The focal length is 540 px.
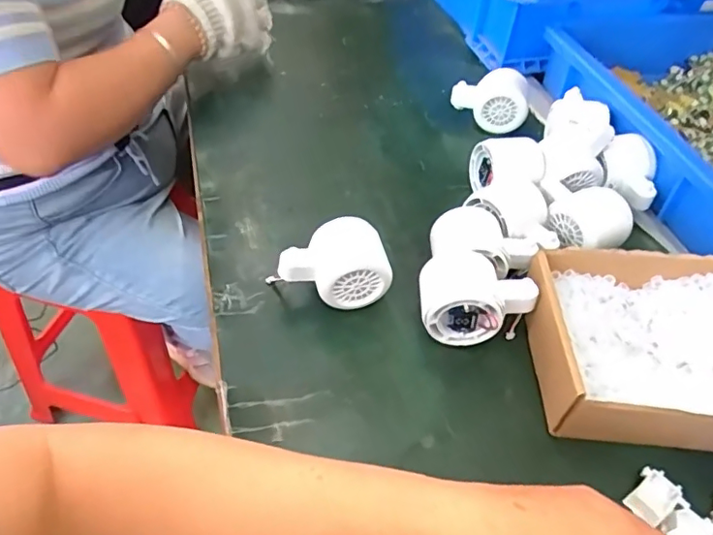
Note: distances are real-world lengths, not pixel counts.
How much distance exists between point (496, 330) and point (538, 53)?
1.519 feet

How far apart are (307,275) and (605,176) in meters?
0.302

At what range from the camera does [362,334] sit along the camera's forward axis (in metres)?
0.419

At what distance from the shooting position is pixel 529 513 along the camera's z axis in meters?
0.262

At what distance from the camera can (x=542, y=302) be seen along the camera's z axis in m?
0.407

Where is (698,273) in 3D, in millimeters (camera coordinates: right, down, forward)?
(264, 5, 434)

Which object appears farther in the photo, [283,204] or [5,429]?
[283,204]

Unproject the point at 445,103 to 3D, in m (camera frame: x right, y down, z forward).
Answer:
(0.108, -0.201, 0.671)

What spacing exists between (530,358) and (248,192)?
0.300m

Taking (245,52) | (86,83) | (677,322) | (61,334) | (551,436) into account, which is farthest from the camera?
(61,334)

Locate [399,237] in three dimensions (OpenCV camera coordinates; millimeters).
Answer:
(40, -28, 510)

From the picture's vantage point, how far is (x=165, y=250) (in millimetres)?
671

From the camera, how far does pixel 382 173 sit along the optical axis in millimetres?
560

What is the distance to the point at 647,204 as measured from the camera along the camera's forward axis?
51.4 centimetres

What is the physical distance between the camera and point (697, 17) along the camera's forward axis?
2.417 feet

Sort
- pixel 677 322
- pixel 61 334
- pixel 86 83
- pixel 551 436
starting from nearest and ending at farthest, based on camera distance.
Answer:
pixel 551 436 < pixel 677 322 < pixel 86 83 < pixel 61 334

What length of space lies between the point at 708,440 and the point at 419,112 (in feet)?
1.454

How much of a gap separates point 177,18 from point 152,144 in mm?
209

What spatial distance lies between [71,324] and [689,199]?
1.151 m

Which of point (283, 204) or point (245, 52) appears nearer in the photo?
point (283, 204)

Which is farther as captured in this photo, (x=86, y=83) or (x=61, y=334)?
(x=61, y=334)

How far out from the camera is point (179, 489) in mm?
278

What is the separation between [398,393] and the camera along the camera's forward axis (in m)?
0.387
